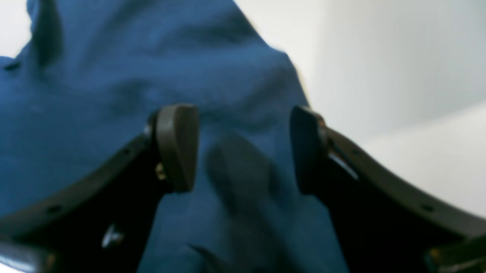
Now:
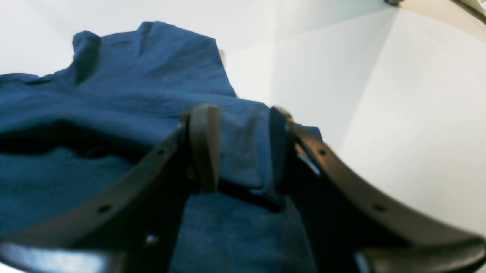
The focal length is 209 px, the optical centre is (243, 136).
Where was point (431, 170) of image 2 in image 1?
out of view
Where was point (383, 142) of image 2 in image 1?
out of view
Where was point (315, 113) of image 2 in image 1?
out of view
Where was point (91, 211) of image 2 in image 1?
on the gripper
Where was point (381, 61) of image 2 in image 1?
out of view
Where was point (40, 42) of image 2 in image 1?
out of view
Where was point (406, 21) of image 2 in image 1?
out of view
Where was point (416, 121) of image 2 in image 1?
out of view
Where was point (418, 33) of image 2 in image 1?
out of view
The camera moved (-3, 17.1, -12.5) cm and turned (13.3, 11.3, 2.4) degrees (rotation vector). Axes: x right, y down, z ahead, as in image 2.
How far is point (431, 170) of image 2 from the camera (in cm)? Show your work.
Same point in image 1: out of view, so can't triangulate
Depth ~ 20.5 cm
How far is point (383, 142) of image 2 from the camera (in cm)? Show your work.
Same point in image 1: out of view, so can't triangulate
Depth ~ 21.2 cm
